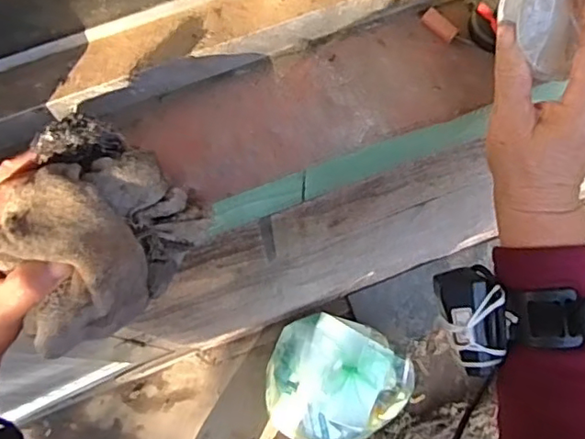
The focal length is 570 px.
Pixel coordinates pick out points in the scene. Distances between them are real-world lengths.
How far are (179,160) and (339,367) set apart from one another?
0.833 meters

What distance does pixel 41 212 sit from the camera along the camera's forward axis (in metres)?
0.312

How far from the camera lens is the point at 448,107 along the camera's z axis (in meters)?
0.428

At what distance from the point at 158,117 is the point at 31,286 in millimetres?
167

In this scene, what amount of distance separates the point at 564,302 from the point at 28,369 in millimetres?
764

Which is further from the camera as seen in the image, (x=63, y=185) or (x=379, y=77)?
(x=379, y=77)

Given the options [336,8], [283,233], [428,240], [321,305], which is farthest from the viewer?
[321,305]

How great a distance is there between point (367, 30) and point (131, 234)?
244 millimetres

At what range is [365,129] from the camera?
0.424m

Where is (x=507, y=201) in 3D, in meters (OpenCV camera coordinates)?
(0.139, -0.012, 0.372)

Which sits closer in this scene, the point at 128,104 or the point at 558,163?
the point at 558,163

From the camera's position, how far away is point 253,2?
1.314 feet

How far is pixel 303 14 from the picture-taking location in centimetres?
40.1

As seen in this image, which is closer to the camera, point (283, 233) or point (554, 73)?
point (554, 73)

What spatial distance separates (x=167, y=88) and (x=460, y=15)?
234 millimetres

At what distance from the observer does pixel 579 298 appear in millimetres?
363

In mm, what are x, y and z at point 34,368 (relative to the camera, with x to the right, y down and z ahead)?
(-388, 224, 860)

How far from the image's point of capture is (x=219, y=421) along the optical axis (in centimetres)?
132.9

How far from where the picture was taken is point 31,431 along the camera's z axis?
1.317m

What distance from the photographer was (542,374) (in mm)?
377

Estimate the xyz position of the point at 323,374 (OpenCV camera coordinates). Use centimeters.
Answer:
(6.0, 30.1, 112.8)

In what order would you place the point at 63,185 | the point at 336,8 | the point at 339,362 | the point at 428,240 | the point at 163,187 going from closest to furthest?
the point at 63,185, the point at 163,187, the point at 336,8, the point at 428,240, the point at 339,362

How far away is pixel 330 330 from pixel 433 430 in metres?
0.350
